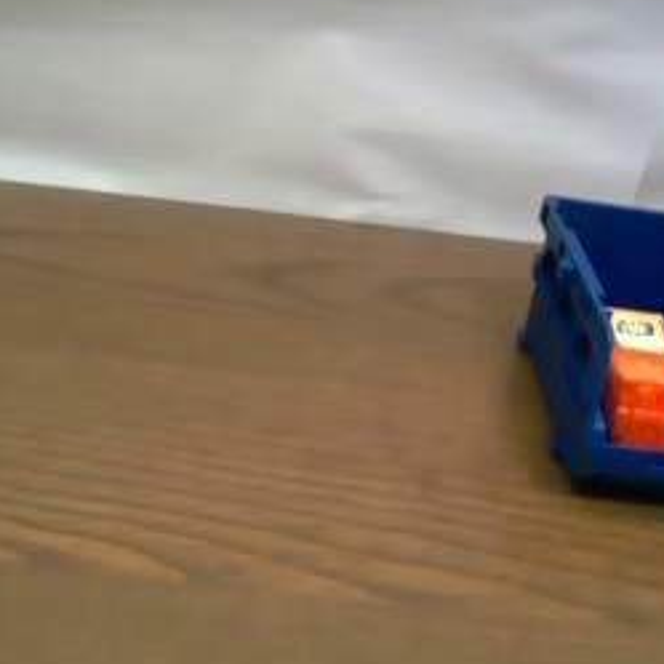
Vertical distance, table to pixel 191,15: 12.8 cm.
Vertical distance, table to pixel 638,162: 6.9 cm.
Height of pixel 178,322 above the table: 0.0 cm.
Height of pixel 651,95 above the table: 11.5 cm.
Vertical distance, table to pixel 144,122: 5.3 cm.
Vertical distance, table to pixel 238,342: 0.0 cm.
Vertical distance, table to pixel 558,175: 5.3 cm.
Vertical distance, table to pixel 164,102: 6.9 cm.
